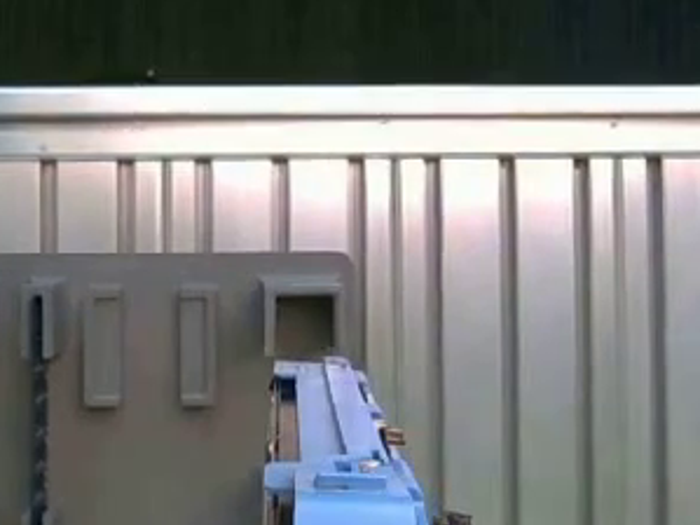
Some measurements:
Q1. I'm trying to figure out how much farther back pixel <3, 202> is than the disk at <335, 495>. Any idea?
A) 6.5 in B) 12.3 in
A1. B

Q2. I'm trying to figure out how much farther back pixel <279, 15> is than pixel <15, 179>. Any idea?
A) 17.1 in B) 31.8 in
A2. B

Q3. Next: depth of pixel <635, 451> minus depth of pixel <24, 319>.
A) 1.9 in B) 2.9 in C) 4.4 in D) 6.7 in
A3. B

Q4. what depth is pixel <242, 406> at
A) 26.7 in B) 18.5 in
A4. B

Q5. What is the distance between the camera and pixel <541, 237>?
A) 13.6 in B) 19.5 in
A5. B

